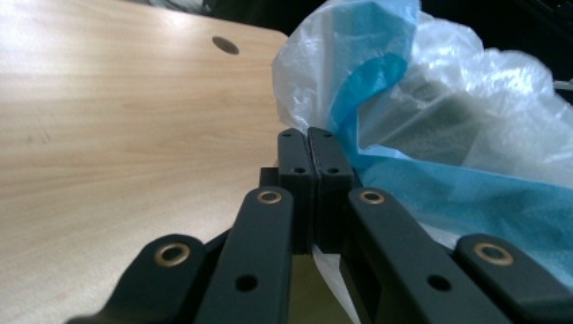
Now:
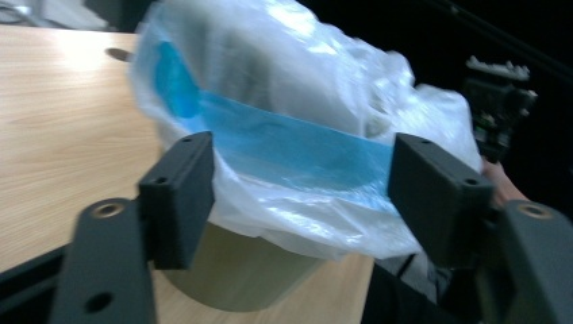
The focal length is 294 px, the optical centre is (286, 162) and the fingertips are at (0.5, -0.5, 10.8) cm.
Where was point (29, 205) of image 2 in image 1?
[129, 201]
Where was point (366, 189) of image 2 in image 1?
out of view
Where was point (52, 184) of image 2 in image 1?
[151, 180]
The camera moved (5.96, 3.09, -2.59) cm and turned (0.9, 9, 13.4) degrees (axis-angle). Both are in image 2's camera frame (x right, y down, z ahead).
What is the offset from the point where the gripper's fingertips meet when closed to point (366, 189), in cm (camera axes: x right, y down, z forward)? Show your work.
In image 1: out of view, so can't triangulate
Estimated depth ~ 13.7 cm
Right of the camera = (x - centre x) * depth / focal length = (366 - 286) * 13.7 / 294 = 3.7 cm
Down from the camera = (y - centre y) * depth / focal length = (189 - 162) * 13.7 / 294 = 1.3 cm
From the fingertips = (right, down, depth) - fingertips = (3.7, 1.3, 13.7) - (0.5, -0.5, 10.8) = (3.2, 1.8, 2.9) cm
Between the fingers? no
